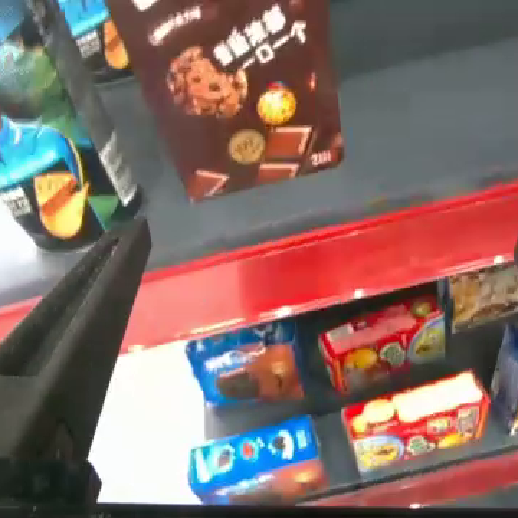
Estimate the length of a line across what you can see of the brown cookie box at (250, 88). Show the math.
Actual size ≈ 8.4 cm
Opposite edges: (148, 100), (333, 79)
Size in the image = sqrt((333 - 148)^2 + (100 - 79)^2) = 186 px
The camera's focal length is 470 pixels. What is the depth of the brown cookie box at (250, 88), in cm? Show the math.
Distance = focal length * actual size / size in the image = 470 * 8.4 / 186 = 21.2 cm
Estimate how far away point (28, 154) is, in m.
0.20
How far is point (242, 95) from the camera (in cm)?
21.4
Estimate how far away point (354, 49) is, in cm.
33.5
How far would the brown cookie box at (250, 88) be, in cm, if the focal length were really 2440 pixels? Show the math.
Distance = focal length * actual size / size in the image = 2440 * 8.4 / 186 = 110.2 cm
